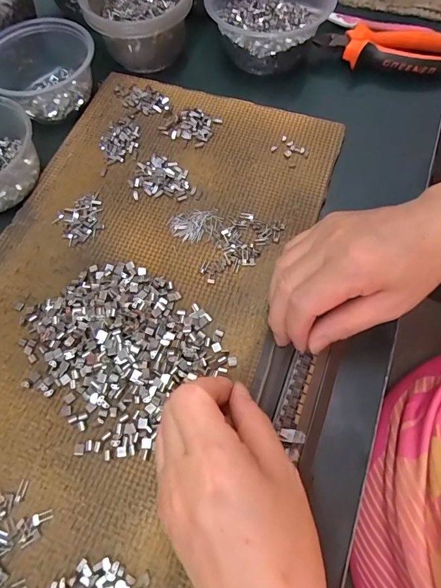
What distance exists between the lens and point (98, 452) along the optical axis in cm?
27.1

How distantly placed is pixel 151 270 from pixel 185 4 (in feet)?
0.91

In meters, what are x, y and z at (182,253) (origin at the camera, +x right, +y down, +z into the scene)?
(-0.034, -0.037, 0.327)

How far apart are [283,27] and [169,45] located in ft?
0.43

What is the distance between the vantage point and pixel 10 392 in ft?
0.95

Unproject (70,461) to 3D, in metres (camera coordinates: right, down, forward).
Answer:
(-0.103, 0.112, 0.271)

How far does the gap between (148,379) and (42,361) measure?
0.279ft

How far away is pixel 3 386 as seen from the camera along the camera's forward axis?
11.48 inches

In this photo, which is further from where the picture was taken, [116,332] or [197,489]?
[116,332]

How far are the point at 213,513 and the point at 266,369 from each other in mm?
119

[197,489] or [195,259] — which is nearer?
[197,489]

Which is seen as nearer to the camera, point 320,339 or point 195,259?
point 320,339

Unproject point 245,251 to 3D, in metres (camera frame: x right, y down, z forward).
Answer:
(0.021, -0.038, 0.321)

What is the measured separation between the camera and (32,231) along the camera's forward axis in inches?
13.40

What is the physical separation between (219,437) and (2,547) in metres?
0.17

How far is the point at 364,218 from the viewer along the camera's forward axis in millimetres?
240

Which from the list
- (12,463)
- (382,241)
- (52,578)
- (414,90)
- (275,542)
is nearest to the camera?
(275,542)

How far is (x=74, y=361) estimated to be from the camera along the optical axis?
291 mm

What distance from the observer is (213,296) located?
312mm

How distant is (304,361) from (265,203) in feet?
0.48

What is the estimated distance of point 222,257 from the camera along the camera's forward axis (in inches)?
12.67

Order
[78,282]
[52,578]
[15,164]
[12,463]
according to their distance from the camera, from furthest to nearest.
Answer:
1. [15,164]
2. [78,282]
3. [12,463]
4. [52,578]

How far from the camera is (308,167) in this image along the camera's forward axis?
352 mm
